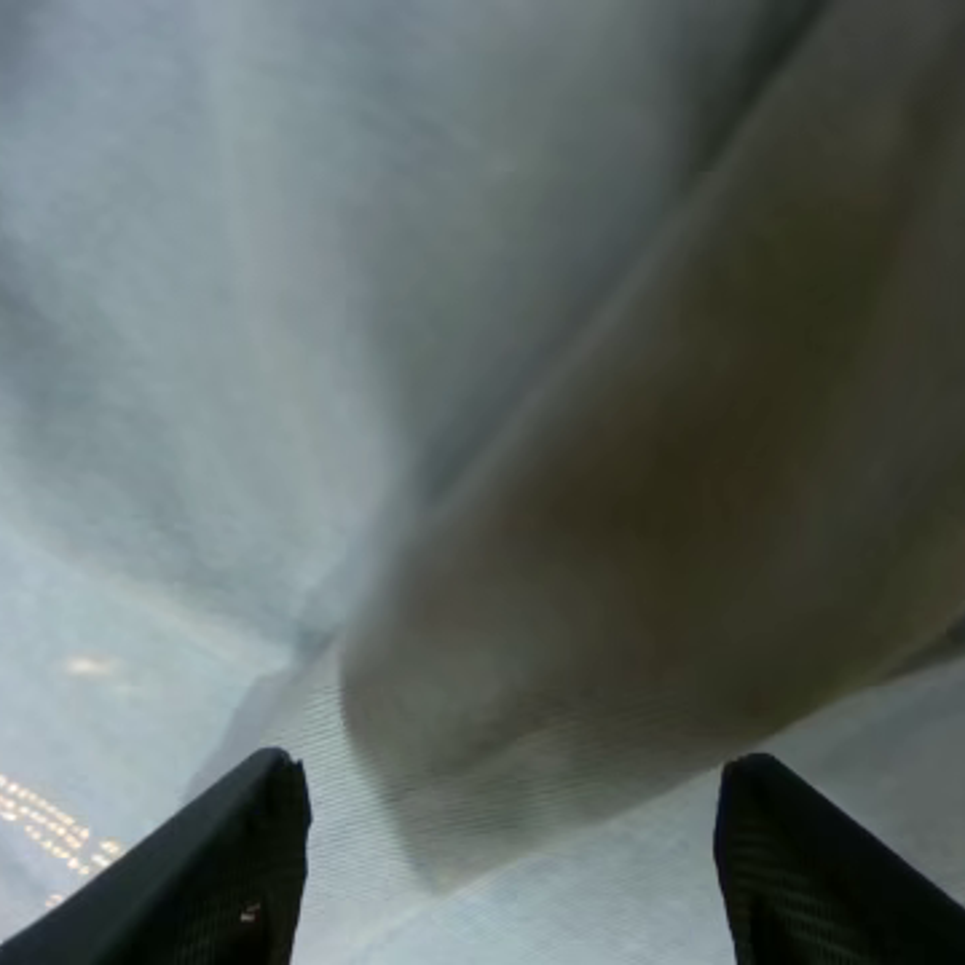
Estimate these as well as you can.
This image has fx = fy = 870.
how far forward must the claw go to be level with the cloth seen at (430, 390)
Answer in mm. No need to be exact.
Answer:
23 mm
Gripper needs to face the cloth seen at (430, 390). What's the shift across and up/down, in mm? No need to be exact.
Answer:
left by 9 mm, up by 39 mm
